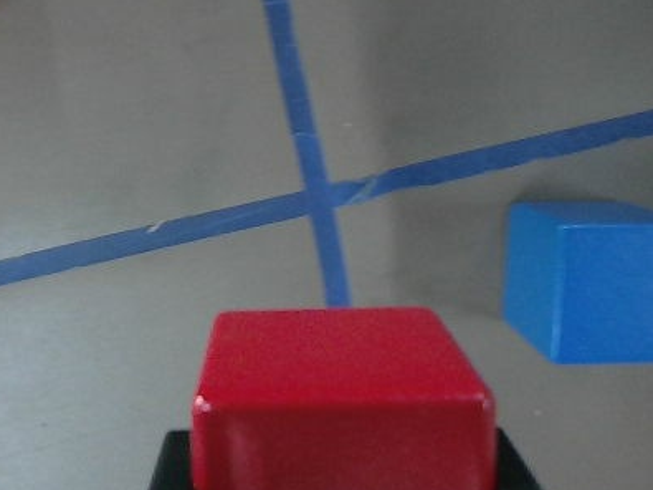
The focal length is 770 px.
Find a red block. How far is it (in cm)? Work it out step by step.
Pixel: (344, 436)
Edges: (192, 448), (495, 448)
Size in pixels = 495 - 192 = 303 px
Real size: about 5.0 cm
Depth = focal length * real size / size in pixels = 770 * 5.0 / 303 = 12.7 cm
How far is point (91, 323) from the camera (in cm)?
30.1
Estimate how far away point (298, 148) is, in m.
0.30
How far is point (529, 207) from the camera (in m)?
0.29
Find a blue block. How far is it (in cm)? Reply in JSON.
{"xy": [600, 275], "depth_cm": 26.0}
